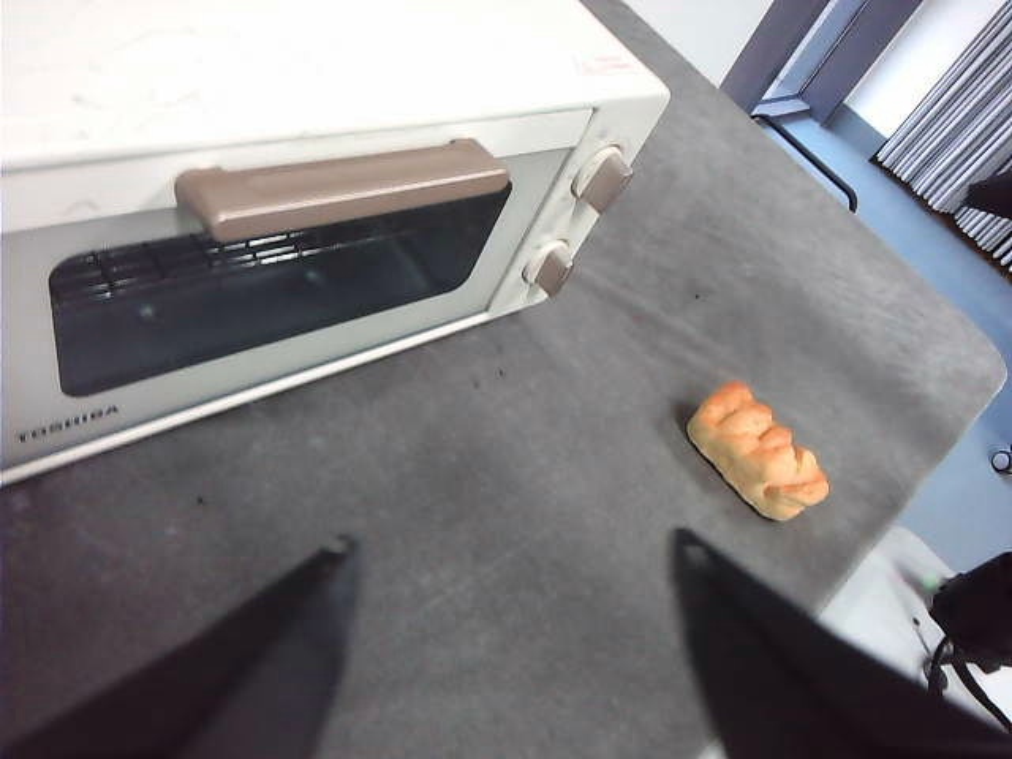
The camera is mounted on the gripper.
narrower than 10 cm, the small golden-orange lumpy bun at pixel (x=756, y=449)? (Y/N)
Y
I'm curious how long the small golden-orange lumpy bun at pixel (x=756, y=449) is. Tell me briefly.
Best guess, 10.5 cm.
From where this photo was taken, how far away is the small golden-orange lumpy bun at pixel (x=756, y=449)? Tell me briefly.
Depth: 51.4 cm.
